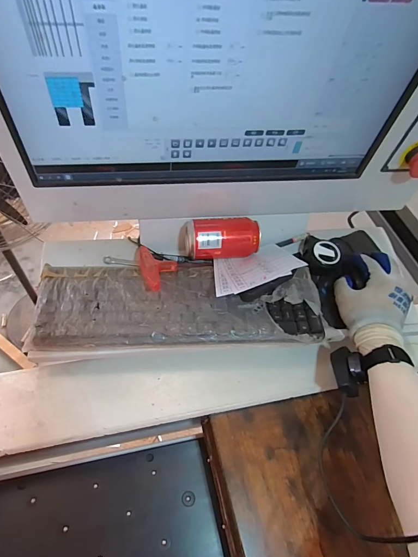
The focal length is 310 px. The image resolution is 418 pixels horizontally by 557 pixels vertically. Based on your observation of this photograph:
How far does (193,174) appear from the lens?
470 mm

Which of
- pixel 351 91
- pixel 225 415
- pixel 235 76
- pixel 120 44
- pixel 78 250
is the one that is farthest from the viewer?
pixel 78 250

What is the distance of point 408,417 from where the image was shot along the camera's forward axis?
14.02 inches

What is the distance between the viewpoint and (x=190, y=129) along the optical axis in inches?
16.40

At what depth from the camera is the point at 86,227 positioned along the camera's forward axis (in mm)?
1990

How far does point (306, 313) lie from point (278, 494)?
26.5 centimetres

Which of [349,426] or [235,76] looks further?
[349,426]

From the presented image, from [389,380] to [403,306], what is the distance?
0.443 feet

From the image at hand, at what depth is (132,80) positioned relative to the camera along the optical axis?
359mm

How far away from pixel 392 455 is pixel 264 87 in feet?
1.48

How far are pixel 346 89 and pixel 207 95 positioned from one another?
16.7 centimetres

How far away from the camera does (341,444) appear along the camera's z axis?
469mm

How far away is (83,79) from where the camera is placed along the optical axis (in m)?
0.35

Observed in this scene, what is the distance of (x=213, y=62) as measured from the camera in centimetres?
36.2

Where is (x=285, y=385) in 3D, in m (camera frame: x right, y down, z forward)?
(0.122, 0.176, 0.496)

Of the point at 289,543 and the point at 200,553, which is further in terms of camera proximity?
the point at 200,553

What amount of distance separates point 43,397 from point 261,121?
49.2cm

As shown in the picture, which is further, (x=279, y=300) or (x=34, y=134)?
(x=279, y=300)

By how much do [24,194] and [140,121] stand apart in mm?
202

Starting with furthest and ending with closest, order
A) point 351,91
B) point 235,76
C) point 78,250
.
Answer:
point 78,250 → point 351,91 → point 235,76

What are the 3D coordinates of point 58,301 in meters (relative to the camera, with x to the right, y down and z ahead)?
(-0.229, 0.037, 0.442)

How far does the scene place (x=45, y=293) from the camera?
1.466ft

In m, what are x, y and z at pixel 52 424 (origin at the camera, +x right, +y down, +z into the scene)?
(-0.229, 0.215, 0.407)
